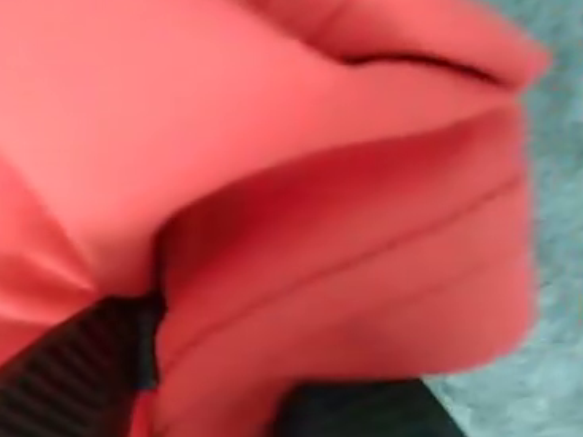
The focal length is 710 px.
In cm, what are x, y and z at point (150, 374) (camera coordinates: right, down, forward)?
(-2.2, 2.4, 11.1)

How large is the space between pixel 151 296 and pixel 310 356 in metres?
0.031

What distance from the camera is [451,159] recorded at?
0.319 feet

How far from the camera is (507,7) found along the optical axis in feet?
0.303

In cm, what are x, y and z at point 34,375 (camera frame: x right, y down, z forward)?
(-3.4, 2.1, 9.5)

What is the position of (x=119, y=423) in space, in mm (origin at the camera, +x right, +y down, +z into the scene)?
(-24, 29, 101)

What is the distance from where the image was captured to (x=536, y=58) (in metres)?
0.094

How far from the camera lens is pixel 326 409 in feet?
0.317

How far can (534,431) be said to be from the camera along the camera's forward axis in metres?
0.133

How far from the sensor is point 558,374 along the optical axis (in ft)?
0.415

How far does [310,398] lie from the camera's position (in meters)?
0.099

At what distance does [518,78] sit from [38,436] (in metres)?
0.075

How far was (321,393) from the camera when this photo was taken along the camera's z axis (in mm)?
99

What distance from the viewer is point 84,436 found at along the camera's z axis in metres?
0.089
